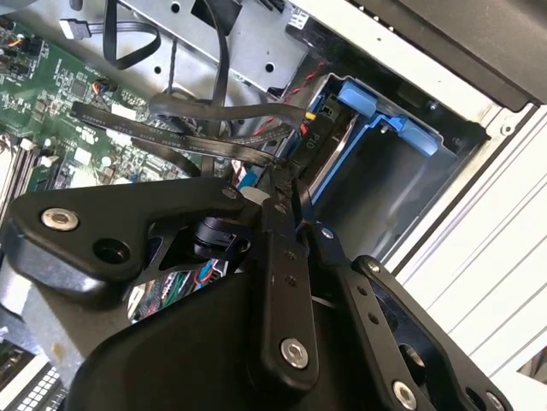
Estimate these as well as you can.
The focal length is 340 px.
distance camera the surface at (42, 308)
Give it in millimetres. 62 mm.
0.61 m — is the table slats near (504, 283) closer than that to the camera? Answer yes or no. Yes.
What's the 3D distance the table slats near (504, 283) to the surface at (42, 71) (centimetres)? 47.3 cm.
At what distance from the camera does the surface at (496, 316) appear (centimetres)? 35.4 cm.
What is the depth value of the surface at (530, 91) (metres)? 0.123 m.
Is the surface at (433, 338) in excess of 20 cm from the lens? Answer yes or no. No.
